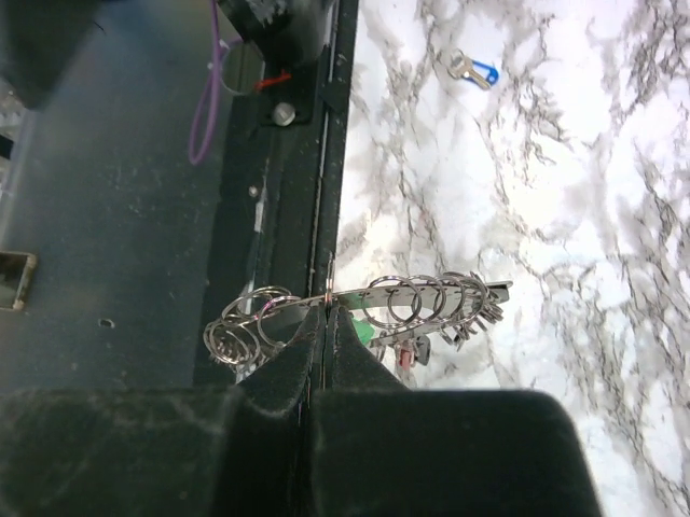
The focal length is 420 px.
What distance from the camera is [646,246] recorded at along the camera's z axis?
14.57 inches

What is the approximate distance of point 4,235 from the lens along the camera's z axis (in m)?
0.605

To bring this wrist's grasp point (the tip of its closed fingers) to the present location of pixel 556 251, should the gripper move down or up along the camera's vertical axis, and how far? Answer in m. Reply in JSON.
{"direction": "up", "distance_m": 0.028}

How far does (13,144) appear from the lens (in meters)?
0.644

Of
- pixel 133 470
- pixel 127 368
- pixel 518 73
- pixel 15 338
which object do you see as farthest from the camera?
pixel 15 338

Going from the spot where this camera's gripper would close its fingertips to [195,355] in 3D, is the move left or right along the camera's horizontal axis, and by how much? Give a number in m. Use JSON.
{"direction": "left", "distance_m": 0.163}

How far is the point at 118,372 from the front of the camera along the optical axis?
49.4 cm

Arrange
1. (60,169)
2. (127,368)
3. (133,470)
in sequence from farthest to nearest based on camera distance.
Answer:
(60,169), (127,368), (133,470)

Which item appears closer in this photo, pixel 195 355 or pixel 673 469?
pixel 673 469

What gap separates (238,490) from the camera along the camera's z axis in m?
0.040

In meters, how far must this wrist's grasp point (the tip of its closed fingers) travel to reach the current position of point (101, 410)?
0.117

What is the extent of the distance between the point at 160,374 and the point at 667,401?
493mm

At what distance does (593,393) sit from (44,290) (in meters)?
0.649

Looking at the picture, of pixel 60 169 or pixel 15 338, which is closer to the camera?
pixel 15 338

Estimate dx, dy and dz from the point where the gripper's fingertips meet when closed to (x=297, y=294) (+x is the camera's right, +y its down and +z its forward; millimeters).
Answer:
(-48, 17, 306)

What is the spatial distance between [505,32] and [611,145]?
0.561 ft

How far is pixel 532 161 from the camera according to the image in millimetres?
416

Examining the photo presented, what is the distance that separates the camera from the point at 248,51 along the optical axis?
1.815ft

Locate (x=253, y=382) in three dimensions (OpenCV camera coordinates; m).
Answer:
(-0.018, 0.024, 0.082)

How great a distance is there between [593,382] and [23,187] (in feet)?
2.511

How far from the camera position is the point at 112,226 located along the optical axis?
549 mm

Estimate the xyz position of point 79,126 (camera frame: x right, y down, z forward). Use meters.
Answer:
(-0.394, -0.197, 0.613)

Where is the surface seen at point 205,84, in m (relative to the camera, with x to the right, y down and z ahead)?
(-0.190, -0.235, 0.560)

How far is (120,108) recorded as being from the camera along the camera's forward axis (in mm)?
596

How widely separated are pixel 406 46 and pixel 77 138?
0.482 m

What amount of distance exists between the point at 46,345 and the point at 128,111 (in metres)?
0.332

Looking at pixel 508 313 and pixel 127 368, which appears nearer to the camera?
pixel 508 313
